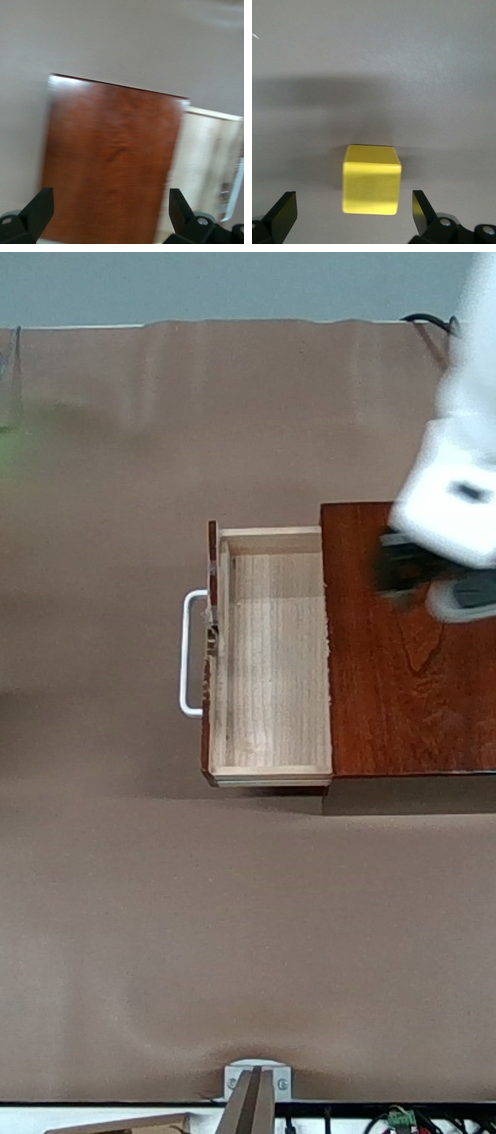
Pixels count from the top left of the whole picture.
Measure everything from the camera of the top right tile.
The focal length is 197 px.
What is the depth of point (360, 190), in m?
0.171
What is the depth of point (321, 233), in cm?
23.4
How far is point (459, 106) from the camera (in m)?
0.203
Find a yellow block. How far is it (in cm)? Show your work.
Pixel: (372, 179)
Endpoints: (370, 214), (372, 145)
Span in pixels = √((372 − 370)² + (214 − 145)²) = 69 px
Real span ≈ 6.5 cm
Depth = focal length × real span ÷ span in pixels = 197 × 6.5 ÷ 69 = 18.6 cm
